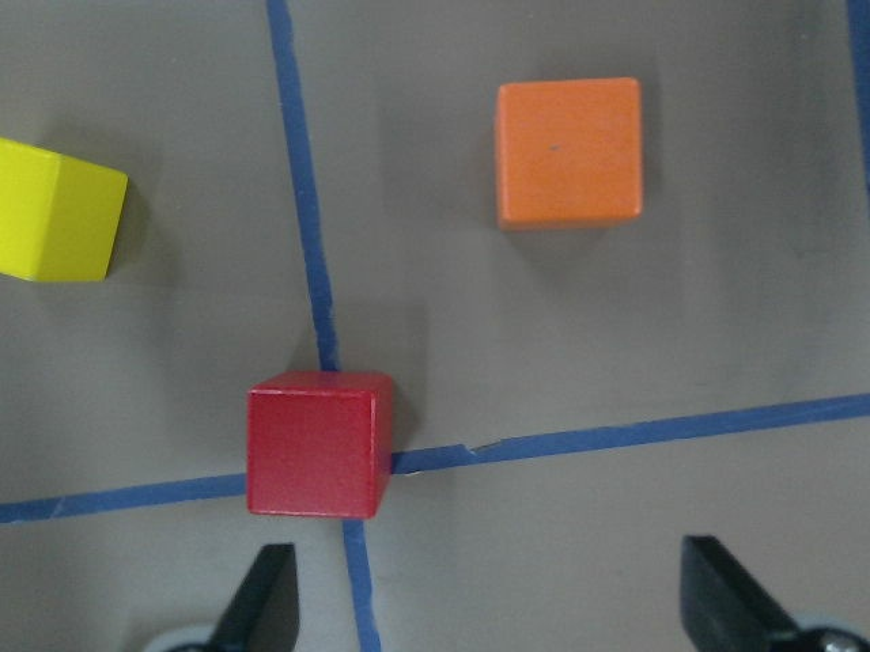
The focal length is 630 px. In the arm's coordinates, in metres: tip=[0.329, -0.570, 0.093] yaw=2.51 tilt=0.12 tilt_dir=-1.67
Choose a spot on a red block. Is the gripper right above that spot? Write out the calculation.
Red block: at (318, 424)
Where the gripper would land: (483, 466)
Offset right in the image ≈ -0.053 m
Offset up in the image ≈ 0.025 m
Image right, in the arm's axes = (cos(yaw), sin(yaw)) = (cos(2.51), sin(2.51)) = (-0.807, 0.590)
Image up, in the arm's axes = (-sin(yaw), cos(yaw)) = (-0.590, -0.807)
Move = offset right × image right + offset up × image up = -0.053 × (-0.807, 0.590) + 0.025 × (-0.590, -0.807) = (0.028, -0.051) m
New position = tip + move = (0.329, -0.570) + (0.028, -0.051) = (0.357, -0.621) m
Length of the move = √(0.028² + (-0.051)²) = 0.058 m
Lined up (within 0.02 m)? 0.058 ≥ 0.02, so no
